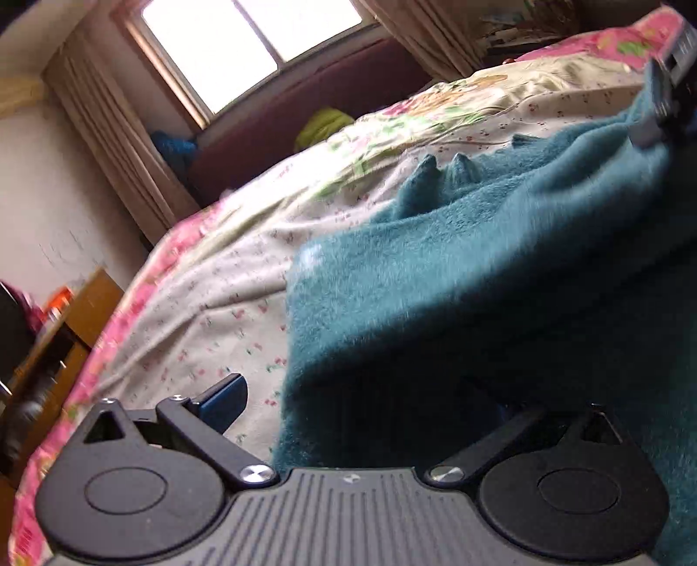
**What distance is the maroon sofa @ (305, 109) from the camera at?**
It's 167.4 cm away.

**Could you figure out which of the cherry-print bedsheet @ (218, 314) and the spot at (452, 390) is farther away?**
I think the cherry-print bedsheet @ (218, 314).

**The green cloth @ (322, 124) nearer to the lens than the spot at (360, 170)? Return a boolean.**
False

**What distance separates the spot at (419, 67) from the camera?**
150.3 cm from the camera.

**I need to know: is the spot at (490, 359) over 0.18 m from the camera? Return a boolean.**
False

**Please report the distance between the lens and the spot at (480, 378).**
12.9 cm.

